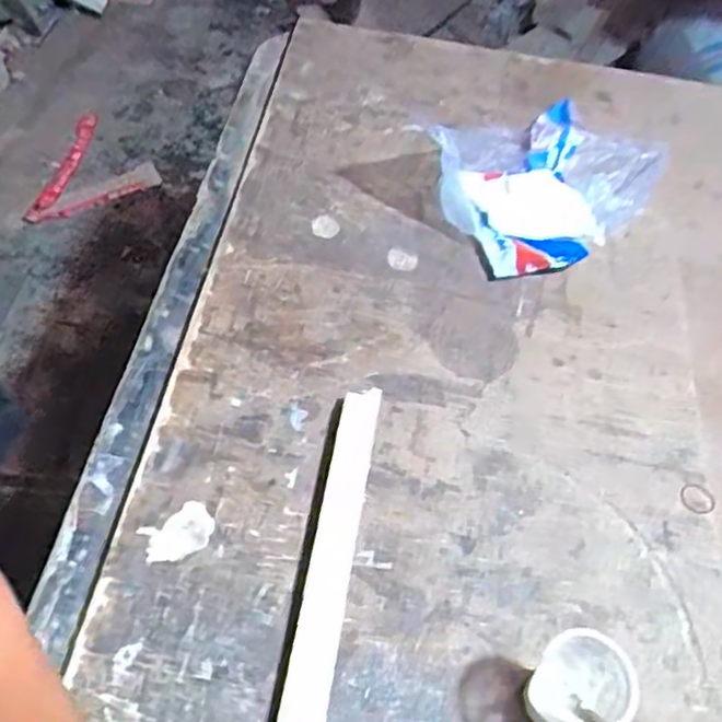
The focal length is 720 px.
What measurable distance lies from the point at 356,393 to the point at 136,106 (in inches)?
66.92

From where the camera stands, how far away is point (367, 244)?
871 millimetres

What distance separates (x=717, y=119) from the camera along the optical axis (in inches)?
39.80

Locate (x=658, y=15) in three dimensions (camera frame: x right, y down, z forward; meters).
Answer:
(0.869, -1.010, 2.101)

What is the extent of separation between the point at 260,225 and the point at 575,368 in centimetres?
40.8

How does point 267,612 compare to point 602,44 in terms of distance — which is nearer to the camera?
point 267,612

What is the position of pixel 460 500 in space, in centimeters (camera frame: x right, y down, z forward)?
(9.6, 13.6, 69.8)

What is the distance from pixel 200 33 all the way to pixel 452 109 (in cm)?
150.5

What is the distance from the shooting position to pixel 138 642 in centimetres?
60.1

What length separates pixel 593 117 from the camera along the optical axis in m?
1.027

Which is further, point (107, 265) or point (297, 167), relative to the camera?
point (107, 265)

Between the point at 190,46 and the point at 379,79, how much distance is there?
1.380 metres

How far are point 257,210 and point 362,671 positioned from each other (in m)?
0.542

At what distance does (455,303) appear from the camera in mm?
832

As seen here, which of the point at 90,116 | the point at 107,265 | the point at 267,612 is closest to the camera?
the point at 267,612

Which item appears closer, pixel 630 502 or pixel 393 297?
pixel 630 502

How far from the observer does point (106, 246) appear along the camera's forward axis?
1.826m

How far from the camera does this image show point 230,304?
2.643 ft

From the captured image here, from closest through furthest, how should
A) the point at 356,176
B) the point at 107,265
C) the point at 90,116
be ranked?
the point at 356,176, the point at 107,265, the point at 90,116

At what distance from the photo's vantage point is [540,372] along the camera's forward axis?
0.793m

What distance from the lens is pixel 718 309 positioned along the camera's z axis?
2.807 feet

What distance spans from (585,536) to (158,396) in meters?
0.448

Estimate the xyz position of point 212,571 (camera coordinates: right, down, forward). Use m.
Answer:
(-0.132, 0.187, 0.638)
